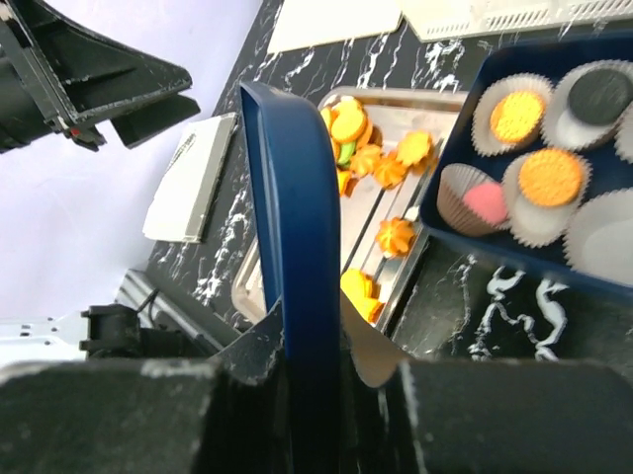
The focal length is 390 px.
Q: Between the point at (x=76, y=78) and the point at (x=433, y=59), how much farther out is the latter? (Unit: m)
A: around 0.224 meters
Q: How far off is the point at (x=412, y=120) from whoever took this picture? (Unit: m)
A: around 0.458 meters
Q: What is the distance between the camera and the point at (x=431, y=23)? (Unit: m)
A: around 0.448 meters
Q: Estimate the camera's range to the point at (x=45, y=371). (Unit: m)
A: around 0.033 meters
Q: Work out how far the point at (x=180, y=245) is from the camera's viewpoint. (Unit: m)
A: around 0.730 meters
Q: How far is the point at (x=393, y=148) from where the picture was taken? (Unit: m)
A: around 0.466 meters
Q: How much is the distance from the point at (x=76, y=78) to the point at (x=45, y=371)? (Unit: m)
A: around 0.271 meters
